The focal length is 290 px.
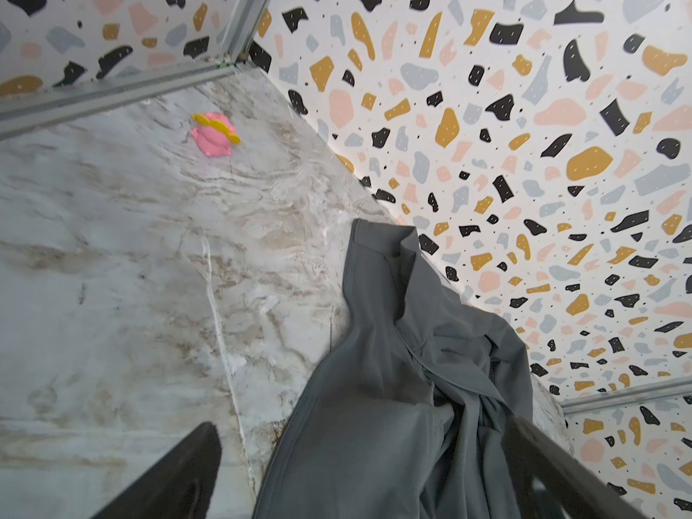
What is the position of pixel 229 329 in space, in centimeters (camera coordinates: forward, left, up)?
(30.1, 12.0, -6.8)

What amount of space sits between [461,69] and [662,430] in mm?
918

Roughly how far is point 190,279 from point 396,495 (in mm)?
283

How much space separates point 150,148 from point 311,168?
0.243 meters

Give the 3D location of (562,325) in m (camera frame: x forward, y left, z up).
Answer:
(0.696, -0.549, -0.157)

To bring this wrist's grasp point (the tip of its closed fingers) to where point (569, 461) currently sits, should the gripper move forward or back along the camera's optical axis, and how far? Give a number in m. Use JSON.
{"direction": "back", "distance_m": 0.024}

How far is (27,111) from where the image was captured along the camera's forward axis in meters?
0.303

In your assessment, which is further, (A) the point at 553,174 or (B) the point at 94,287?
(A) the point at 553,174

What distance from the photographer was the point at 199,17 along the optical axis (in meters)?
0.466

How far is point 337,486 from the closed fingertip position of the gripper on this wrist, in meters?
0.208

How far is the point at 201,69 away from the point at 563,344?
3.176ft

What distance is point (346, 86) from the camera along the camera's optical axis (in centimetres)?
55.5

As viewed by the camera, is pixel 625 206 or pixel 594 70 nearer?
pixel 594 70

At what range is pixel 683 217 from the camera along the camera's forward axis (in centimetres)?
49.6

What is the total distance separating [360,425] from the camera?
278 mm

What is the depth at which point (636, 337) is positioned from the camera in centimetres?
64.9

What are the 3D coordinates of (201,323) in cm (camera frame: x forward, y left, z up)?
(28.7, 14.0, -5.9)

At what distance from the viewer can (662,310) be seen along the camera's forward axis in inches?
23.41

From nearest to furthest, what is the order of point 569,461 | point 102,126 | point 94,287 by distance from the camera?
point 569,461 < point 94,287 < point 102,126

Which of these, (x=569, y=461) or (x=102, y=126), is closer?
(x=569, y=461)

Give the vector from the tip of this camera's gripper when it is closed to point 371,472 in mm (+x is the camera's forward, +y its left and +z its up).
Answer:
(167, -20, -129)

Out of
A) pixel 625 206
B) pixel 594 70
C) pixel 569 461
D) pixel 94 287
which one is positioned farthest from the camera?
pixel 625 206

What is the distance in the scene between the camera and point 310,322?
36.9 centimetres

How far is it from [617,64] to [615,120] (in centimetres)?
7.8

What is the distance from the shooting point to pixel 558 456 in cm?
6.9

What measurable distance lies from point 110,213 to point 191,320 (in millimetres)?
119

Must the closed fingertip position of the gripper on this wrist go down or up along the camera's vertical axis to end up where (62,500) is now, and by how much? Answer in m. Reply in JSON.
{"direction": "down", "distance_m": 0.088}
